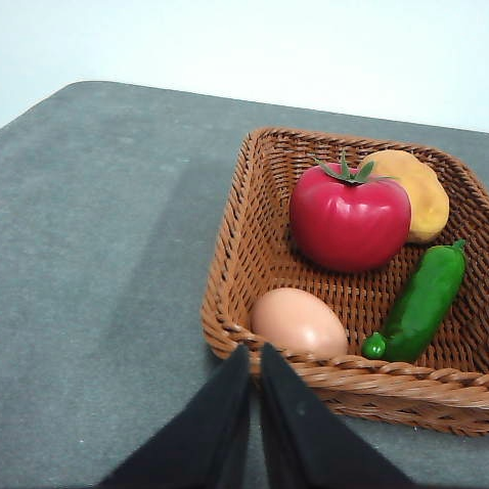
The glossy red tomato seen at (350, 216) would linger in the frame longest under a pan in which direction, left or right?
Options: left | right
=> right
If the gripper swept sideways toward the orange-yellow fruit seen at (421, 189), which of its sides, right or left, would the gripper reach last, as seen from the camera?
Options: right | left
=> right
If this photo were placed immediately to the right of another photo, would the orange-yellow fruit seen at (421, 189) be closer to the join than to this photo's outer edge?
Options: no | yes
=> no
